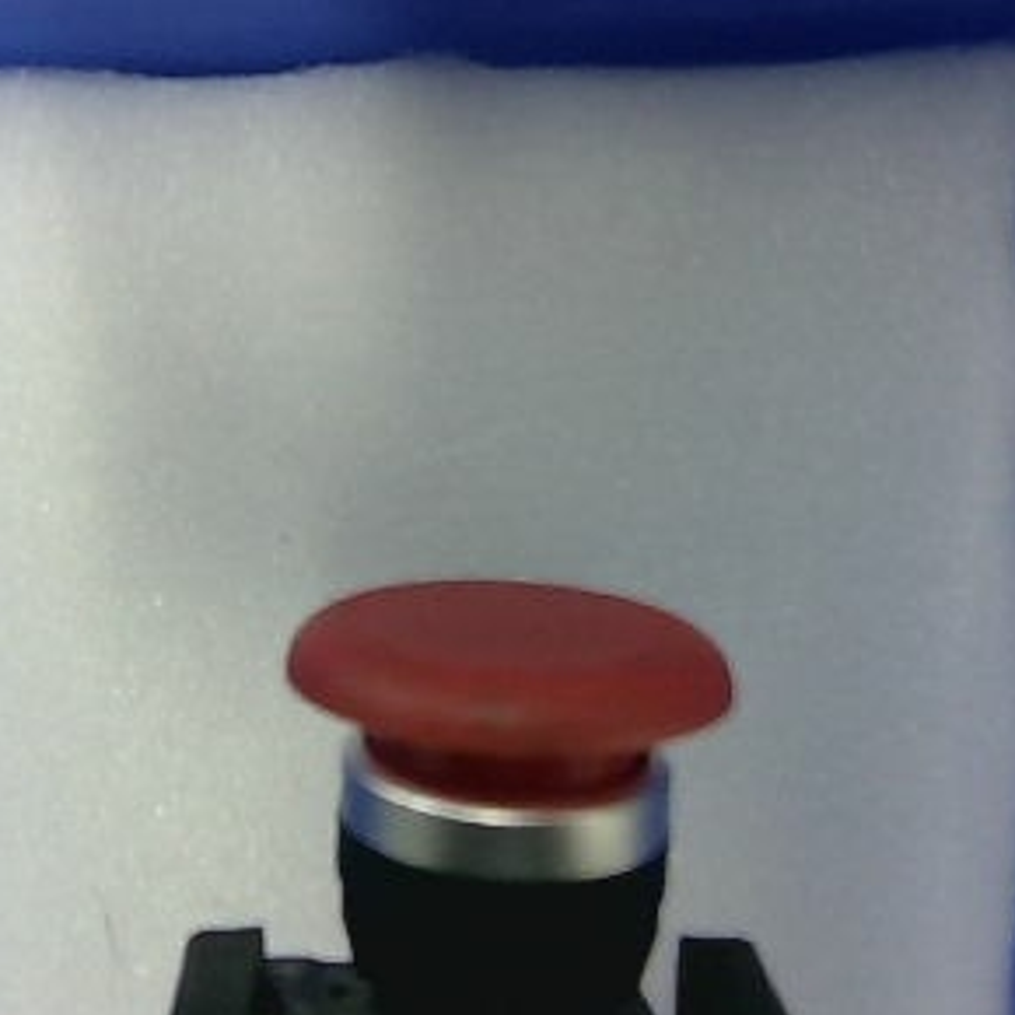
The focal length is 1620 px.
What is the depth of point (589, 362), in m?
0.238
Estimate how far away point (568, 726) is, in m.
0.128
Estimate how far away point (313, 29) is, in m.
0.228
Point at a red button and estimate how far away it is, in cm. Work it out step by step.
Pixel: (484, 691)
Edges: (302, 693), (729, 693)
Span in the image = 729 - 302 = 427 px
Actual span ≈ 3.6 cm
Depth = focal length * actual span / span in the image = 1620 * 3.6 / 427 = 13.7 cm
